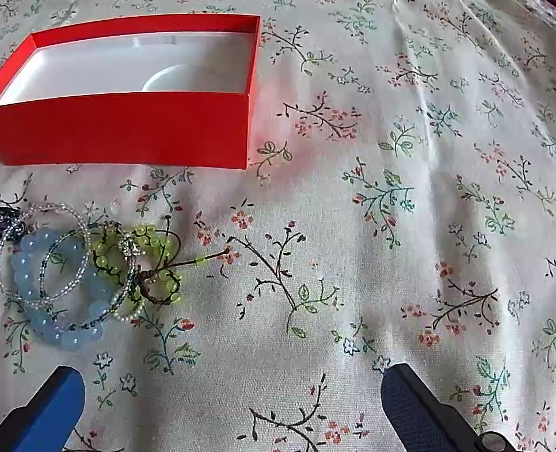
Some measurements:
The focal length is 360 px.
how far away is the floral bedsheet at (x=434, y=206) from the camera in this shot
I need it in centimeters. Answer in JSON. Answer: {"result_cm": 20.7}
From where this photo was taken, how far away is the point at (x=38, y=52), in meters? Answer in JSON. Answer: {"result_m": 0.204}
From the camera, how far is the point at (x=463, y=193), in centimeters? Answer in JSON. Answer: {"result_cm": 21.3}
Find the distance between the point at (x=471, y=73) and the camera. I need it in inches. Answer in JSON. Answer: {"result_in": 11.2}
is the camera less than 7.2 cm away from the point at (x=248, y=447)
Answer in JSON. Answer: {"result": false}
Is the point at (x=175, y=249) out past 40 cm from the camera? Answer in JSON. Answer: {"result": false}
